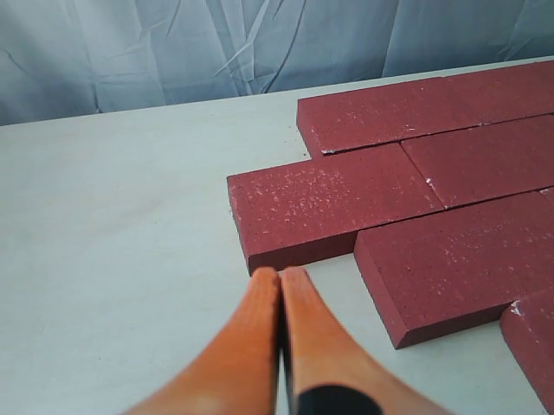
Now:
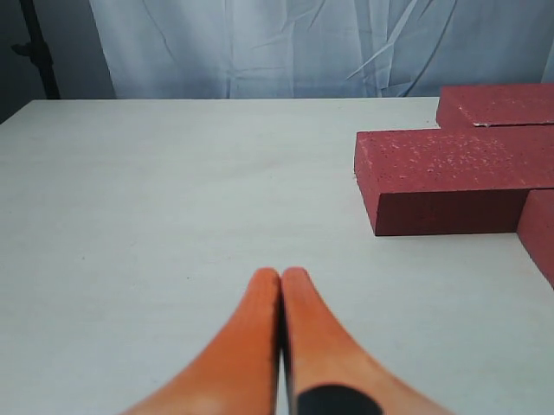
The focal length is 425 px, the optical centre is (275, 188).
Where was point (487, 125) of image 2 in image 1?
[332, 152]
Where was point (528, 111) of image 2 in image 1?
[364, 129]
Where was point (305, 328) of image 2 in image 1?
on the gripper
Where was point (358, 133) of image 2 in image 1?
[228, 178]
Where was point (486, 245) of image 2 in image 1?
[331, 270]
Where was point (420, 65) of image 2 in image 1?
[280, 58]
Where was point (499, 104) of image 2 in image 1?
[343, 122]
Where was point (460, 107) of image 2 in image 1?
[312, 129]
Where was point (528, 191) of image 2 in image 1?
[357, 232]
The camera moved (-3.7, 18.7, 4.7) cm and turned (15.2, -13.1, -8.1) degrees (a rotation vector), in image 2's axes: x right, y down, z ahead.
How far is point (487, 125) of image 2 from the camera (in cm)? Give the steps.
In image 1: (332, 152)
Lens distortion: small
Without the rotation = (332, 152) rotated by (-15.2, 13.1, 8.1) degrees = (435, 284)
Shift in y = 284 - 125 = 159 px
Pixels from centre = 284 - 188 = 96 px
Depth = (focal length × move down - pixels from centre × move ahead) / shift = (425 × 18.7 - 96 × 4.7) / 159 = (7947.5 - 451.2) / 159 = 7496.3 / 159 = 47.1 cm
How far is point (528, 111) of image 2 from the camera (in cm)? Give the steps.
In image 1: (364, 129)
Lens distortion: small
Without the rotation = (364, 129) rotated by (-15.2, 13.1, 8.1) degrees = (473, 264)
Shift in y = 264 - 111 = 153 px
Pixels from centre = 264 - 188 = 76 px
Depth = (focal length × move down - pixels from centre × move ahead) / shift = (425 × 18.7 - 76 × 4.7) / 153 = (7947.5 - 357.2) / 153 = 7590.3 / 153 = 49.6 cm
